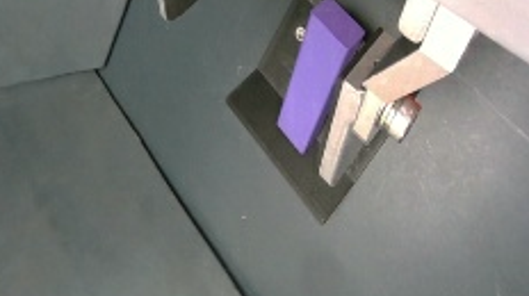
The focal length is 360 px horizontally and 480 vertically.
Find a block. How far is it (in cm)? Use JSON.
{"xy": [334, 37], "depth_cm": 22.8}
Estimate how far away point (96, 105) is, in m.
0.447
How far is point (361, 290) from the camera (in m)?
0.316
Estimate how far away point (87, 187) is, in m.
0.412
